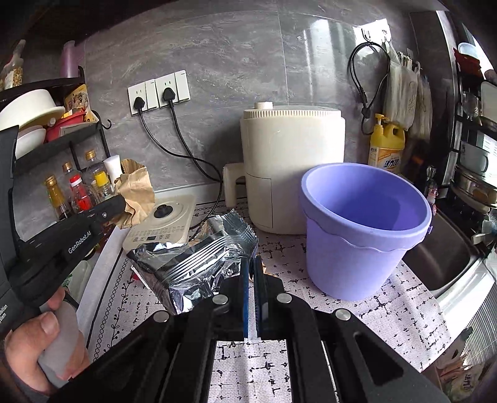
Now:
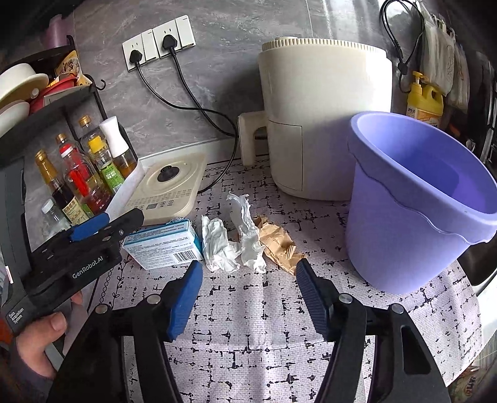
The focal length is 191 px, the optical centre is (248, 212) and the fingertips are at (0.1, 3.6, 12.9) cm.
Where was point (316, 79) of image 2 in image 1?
[281, 143]
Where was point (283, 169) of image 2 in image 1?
[257, 211]
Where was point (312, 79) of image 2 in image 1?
[279, 143]
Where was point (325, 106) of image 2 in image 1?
[289, 163]
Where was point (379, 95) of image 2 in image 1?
[332, 150]
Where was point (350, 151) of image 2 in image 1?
[300, 201]
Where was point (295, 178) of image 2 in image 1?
[267, 218]
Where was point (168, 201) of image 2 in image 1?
[165, 234]
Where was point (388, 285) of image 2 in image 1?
[339, 293]
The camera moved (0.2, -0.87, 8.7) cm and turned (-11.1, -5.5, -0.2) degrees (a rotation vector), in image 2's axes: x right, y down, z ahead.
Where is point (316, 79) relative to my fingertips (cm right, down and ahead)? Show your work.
Same point in image 1: (281, 143)
Lens distortion: too large to triangulate
Estimated depth: about 17.4 cm
Right of the camera: about 8.0 cm
Down from the camera: about -15.7 cm
Offset = (right, down, depth) - fingertips = (8.0, -15.7, 17.4) - (0.1, 3.6, 12.9) = (7.9, -19.3, 4.5) cm
Would the fingertips close on that exact spot? no
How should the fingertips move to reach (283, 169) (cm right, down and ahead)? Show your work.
Same point in image 1: (257, 211)
Lens distortion: small
Without the rotation = (257, 211) rotated by (11.1, 5.5, 0.2) degrees = (276, 173)
Disparity in x = 276 - 283 = -7 px, too small to triangulate
Estimated depth: about 29.7 cm
Right of the camera: about 5.6 cm
Down from the camera: about -7.0 cm
Offset = (right, down, depth) - fingertips = (5.6, -7.0, 29.7) - (0.1, 3.6, 12.9) = (5.5, -10.6, 16.8) cm
Would the fingertips close on that exact spot? no
